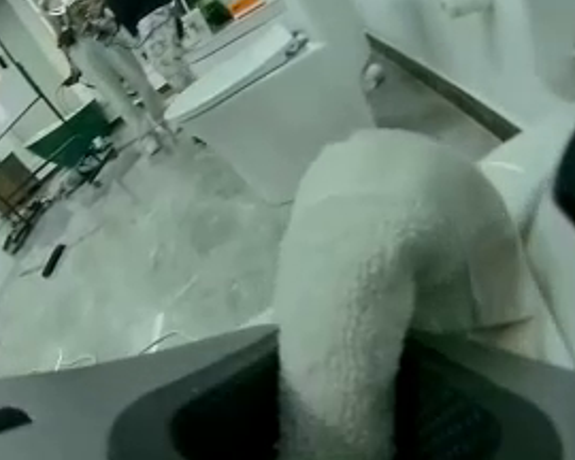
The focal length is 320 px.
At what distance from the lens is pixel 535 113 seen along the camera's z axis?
0.49 metres

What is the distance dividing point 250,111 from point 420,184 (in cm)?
74.3

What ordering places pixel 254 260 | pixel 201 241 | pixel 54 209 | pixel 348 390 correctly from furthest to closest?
pixel 54 209 > pixel 201 241 > pixel 254 260 > pixel 348 390

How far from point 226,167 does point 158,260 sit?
48.3 centimetres

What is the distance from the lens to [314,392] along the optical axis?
77 mm

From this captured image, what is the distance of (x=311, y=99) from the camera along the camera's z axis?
29.64 inches

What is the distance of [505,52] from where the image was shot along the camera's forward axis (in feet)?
1.56

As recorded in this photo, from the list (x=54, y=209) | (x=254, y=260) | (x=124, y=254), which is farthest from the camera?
(x=54, y=209)

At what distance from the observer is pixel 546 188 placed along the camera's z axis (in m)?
0.08

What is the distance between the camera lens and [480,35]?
0.53 meters

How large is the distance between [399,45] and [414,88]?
0.20 meters

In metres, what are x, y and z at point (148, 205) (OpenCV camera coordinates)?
(-0.696, -0.107, 1.570)

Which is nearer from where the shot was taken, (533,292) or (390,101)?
(533,292)

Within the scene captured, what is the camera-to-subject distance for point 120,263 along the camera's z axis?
1.36 meters

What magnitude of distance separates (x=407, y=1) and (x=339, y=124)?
46.1 cm

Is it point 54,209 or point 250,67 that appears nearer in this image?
point 250,67

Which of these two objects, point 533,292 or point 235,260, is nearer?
point 533,292

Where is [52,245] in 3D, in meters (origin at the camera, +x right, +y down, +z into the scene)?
(-1.584, 0.154, 1.993)

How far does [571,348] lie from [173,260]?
1201 mm

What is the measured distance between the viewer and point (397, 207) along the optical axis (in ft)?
0.26

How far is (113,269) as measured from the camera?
4.451ft

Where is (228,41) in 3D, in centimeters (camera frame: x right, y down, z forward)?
(-25.6, -74.6, 115.5)

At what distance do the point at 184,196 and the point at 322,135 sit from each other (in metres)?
0.81
